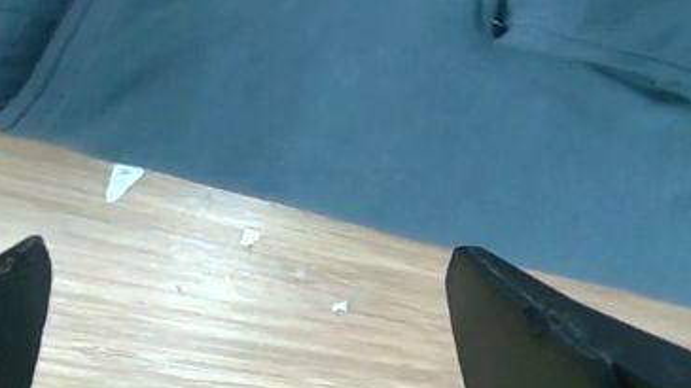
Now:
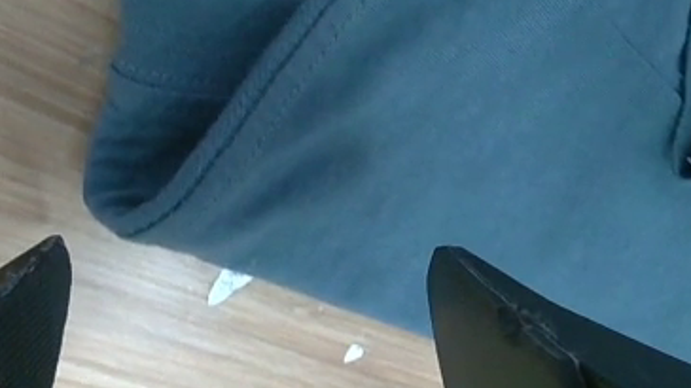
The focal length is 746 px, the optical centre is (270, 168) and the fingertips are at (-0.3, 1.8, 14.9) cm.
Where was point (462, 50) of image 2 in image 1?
out of view
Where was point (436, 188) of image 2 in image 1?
[273, 72]
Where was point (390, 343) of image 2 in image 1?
[279, 224]
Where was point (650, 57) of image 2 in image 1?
out of view
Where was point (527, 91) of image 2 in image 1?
out of view
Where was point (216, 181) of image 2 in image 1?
[70, 76]
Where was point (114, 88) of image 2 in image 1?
out of view
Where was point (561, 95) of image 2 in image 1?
out of view
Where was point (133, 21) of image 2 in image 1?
out of view
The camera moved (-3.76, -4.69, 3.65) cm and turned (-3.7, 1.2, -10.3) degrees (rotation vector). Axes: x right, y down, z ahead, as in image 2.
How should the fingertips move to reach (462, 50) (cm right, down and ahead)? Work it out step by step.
In image 1: out of view, so can't triangulate
Estimated depth ≈ 17.1 cm
Right of the camera = (x − centre x) × depth ÷ focal length = (462 − 270) × 17.1 ÷ 746 = 4.4 cm
Down from the camera = (y − centre y) × depth ÷ focal length = (50 − 168) × 17.1 ÷ 746 = -2.7 cm
Offset = (right, down, depth) − fingertips = (4.4, -2.7, 17.1) − (-0.3, 1.8, 14.9) = (4.7, -4.5, 2.2) cm
Would the fingertips close on that exact spot? no
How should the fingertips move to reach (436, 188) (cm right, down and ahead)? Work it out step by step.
In image 1: (273, 72)
Lens distortion: small
Corrected for the turn = (273, 72) rotated by (3.7, -1.2, 10.3) degrees = (279, 24)
Parallax in y = 24 − 188 = -164 px
Pixels from centre = 24 − 168 = -144 px
Depth = (focal length × move down − pixels from centre × move ahead) ÷ parallax = (746 × (-4.69) − (-144) × 3.65) ÷ (-164) = (-3498.74 − (-525.6)) ÷ (-164) = -2973.14 ÷ (-164) = 18.1 cm
Right of the camera = (x − centre x) × depth ÷ focal length = (436 − 270) × 18.1 ÷ 746 = 4.0 cm
Down from the camera = (y − centre y) × depth ÷ focal length = (188 − 168) × 18.1 ÷ 746 = 0.5 cm
Offset = (right, down, depth) − fingertips = (4.0, 0.5, 18.1) − (-0.3, 1.8, 14.9) = (4.3, -1.3, 3.2) cm
Would the fingertips close on that exact spot? no
